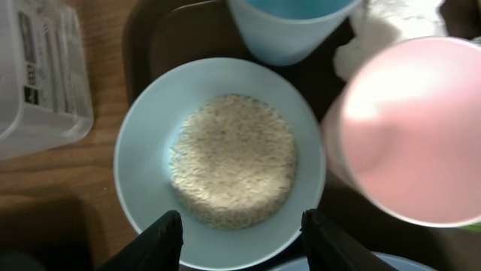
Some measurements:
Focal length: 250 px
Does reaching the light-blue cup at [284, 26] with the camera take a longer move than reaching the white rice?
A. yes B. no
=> B. no
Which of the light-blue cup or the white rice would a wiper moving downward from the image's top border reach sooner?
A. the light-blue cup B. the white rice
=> A. the light-blue cup
